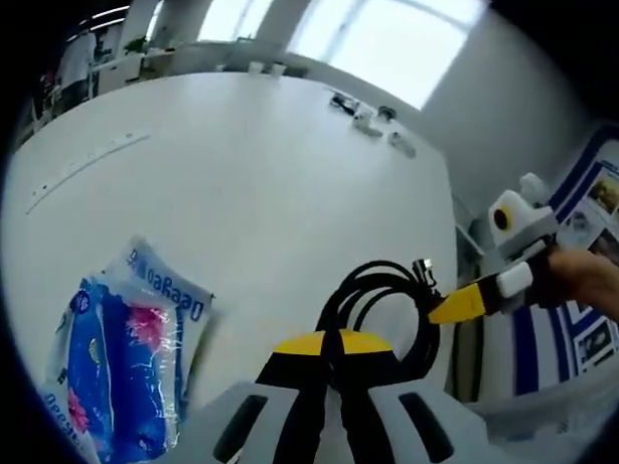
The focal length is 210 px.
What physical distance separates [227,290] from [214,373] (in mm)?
72

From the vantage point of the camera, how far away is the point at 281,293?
185mm

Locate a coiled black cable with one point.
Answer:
(373, 269)

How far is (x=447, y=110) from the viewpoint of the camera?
145.1 centimetres

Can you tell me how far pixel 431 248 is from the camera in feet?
1.072

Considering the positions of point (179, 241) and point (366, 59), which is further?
point (366, 59)

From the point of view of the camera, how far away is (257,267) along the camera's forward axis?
19.5 centimetres

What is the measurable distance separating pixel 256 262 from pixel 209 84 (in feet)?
2.425

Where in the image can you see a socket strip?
[79,172]

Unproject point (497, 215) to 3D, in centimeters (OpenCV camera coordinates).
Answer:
(19.9, -2.0, 16.1)

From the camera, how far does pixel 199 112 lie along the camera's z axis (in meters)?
0.380

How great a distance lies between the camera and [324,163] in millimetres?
382

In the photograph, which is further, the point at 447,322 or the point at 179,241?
the point at 179,241

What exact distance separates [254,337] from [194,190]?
181mm

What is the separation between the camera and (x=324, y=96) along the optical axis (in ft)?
3.095

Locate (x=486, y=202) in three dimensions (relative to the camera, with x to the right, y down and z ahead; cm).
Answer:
(181.7, -33.0, 163.1)

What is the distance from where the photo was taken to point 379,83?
1.650 m

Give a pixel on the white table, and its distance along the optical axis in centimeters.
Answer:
(275,174), 30.4 centimeters

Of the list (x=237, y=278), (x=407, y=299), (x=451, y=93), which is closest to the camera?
(x=237, y=278)

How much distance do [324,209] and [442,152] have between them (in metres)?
2.031
